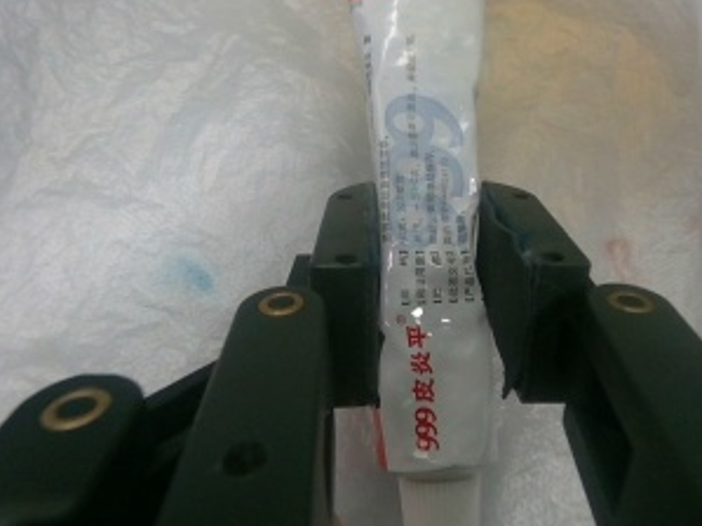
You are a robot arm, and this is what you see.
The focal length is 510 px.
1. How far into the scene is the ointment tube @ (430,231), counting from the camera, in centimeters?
~8.6 cm.
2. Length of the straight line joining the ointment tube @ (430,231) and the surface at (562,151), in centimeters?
~7.4 cm.
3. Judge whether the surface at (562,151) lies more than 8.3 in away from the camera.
Nope.
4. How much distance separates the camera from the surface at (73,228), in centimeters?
~12.0 cm.
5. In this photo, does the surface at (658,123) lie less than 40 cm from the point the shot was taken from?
Yep.
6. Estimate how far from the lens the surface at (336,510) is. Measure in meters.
~0.097 m.
